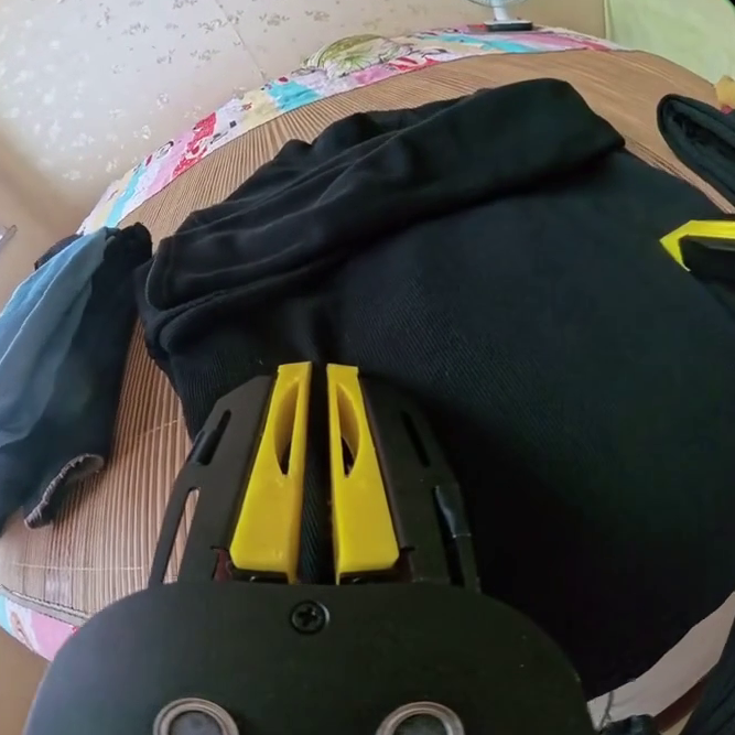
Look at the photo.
Operator: Say the depth of the spot at pixel (x=260, y=160).
A: 15.3 in
B: 10.6 in
C: 7.4 in
Robot: A
Operator: How far back from the lens is the spot at pixel (x=118, y=587)?
A: 9.0 in
B: 4.9 in
C: 2.6 in
Robot: B
Operator: Say the depth of the spot at pixel (x=118, y=468).
A: 3.9 in
B: 2.2 in
C: 11.6 in
D: 6.7 in
Robot: D
Operator: Pick the farther one: the spot at pixel (x=104, y=186) or the spot at pixel (x=217, y=185).
A: the spot at pixel (x=104, y=186)
B: the spot at pixel (x=217, y=185)
Robot: A
Operator: Camera distance of the spot at pixel (x=397, y=500)?
A: 7.6 in
B: 4.7 in
C: 2.9 in
Robot: C
